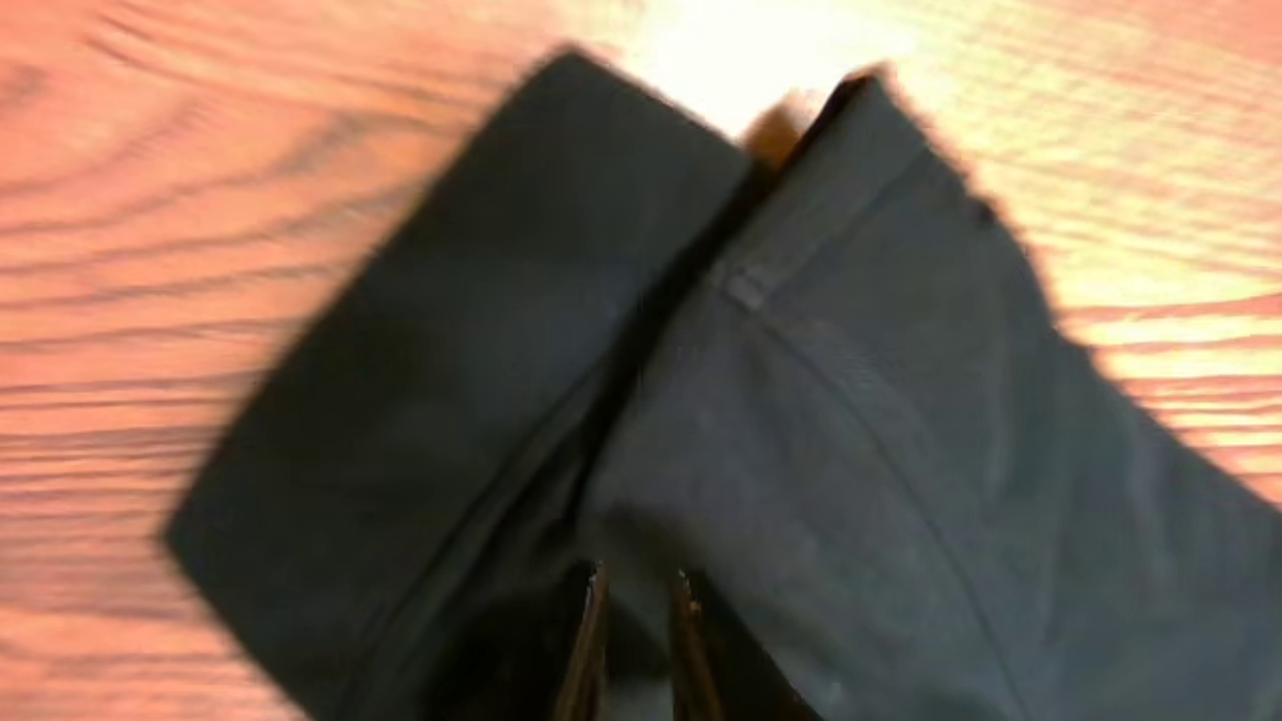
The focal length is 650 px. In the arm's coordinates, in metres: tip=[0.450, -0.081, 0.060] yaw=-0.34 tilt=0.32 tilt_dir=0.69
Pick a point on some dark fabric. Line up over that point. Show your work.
Dark fabric: pixel (656, 369)
Spot straight below the gripper: (596, 454)
Gap right in the picture ≈ 0.014 m
Gap up in the picture ≈ 0.021 m
Picture right, in the arm's axes = (cos(yaw), sin(yaw)) = (cos(-0.34), sin(-0.34)) = (0.943, -0.333)
Picture up, in the arm's axes = (-sin(yaw), cos(yaw)) = (0.333, 0.943)
Move = gap right × picture right + gap up × picture up = 0.014 × (0.943, -0.333) + 0.021 × (0.333, 0.943) = (0.020, 0.015) m
New position = tip + move = (0.450, -0.081) + (0.020, 0.015) = (0.470, -0.066) m
Distance to move = √(0.020² + 0.015²) = 0.025 m
Lined up before moving (within 0.02 m)? 0.025 ≥ 0.02, so no
